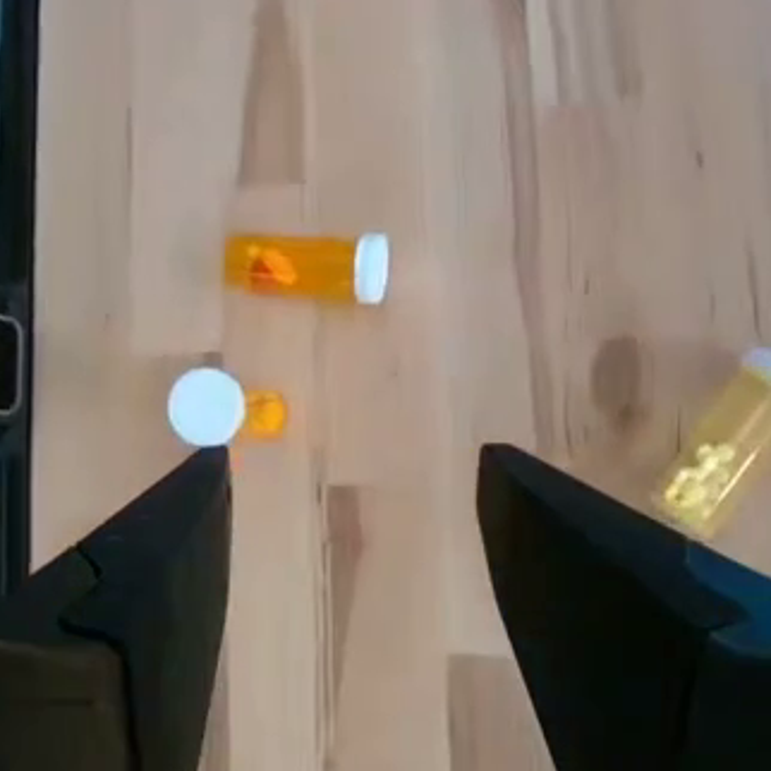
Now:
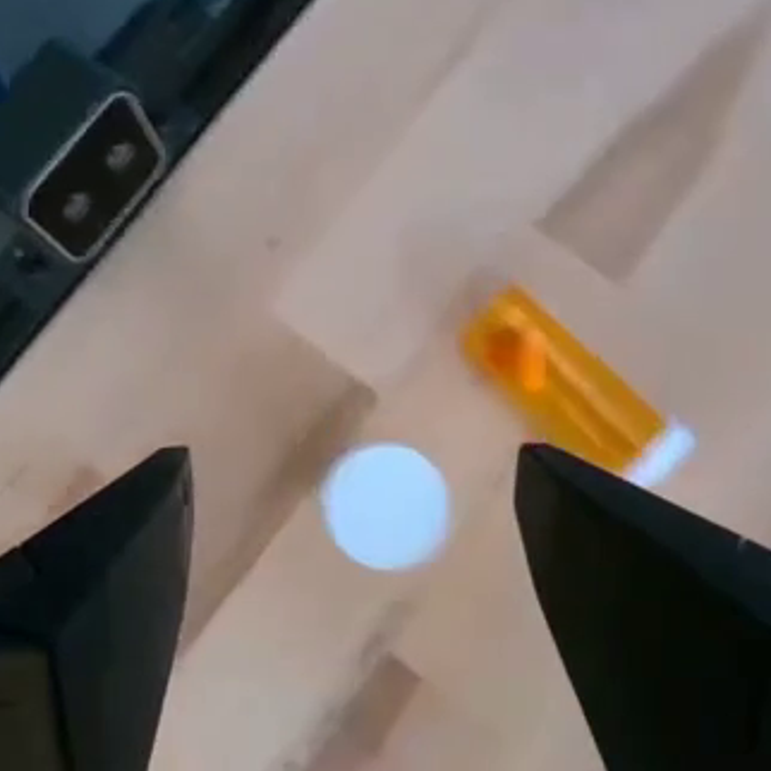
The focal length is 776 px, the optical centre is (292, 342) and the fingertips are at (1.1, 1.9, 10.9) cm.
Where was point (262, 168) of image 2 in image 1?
[74, 281]
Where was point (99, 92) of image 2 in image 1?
out of view
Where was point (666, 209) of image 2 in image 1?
[297, 118]
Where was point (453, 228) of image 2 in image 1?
[195, 226]
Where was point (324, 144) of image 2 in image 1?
[96, 240]
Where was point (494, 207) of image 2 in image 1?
[207, 196]
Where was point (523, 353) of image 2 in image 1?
[272, 266]
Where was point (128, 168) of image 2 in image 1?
out of view
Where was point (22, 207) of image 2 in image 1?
out of view
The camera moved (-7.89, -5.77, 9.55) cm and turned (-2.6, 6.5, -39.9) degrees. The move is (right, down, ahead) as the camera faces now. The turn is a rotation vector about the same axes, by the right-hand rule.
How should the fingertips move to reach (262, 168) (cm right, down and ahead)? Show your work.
Same point in image 1: (74, 281)
Lens distortion: small
Corrected for the turn = (74, 281) rotated by (2.6, -6.5, 39.9) degrees = (88, 84)
Shift in x = 88 - 262 = -174 px
Pixels from centre = 88 - 292 = -204 px
Depth = (focal length × move right - pixels from centre × move ahead) / shift = (776 × (-7.89) - (-204) × 9.55) / (-174) = (-6122.64 - (-1948.2)) / (-174) = -4174.44 / (-174) = 24.0 cm
Right of the camera = (x - centre x) × depth / focal length = (262 - 292) × 24.0 / 776 = -0.9 cm
Down from the camera = (y - centre y) × depth / focal length = (168 - 342) × 24.0 / 776 = -5.4 cm
Offset = (right, down, depth) - fingertips = (-0.9, -5.4, 24.0) - (1.1, 1.9, 10.9) = (-2.0, -7.3, 13.1) cm
Is that point where the fingertips would close? no
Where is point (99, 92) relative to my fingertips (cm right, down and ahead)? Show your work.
Same point in image 1: out of view, so can't triangulate
Depth ≈ 18.8 cm
Right of the camera = (x - centre x) × depth / focal length = (99 - 292) × 18.8 / 776 = -4.7 cm
Down from the camera = (y - centre y) × depth / focal length = (92 - 342) × 18.8 / 776 = -6.1 cm
Offset = (right, down, depth) - fingertips = (-4.7, -6.1, 18.8) - (1.1, 1.9, 10.9) = (-5.8, -8.0, 7.9) cm
Is that point where the fingertips would close? no
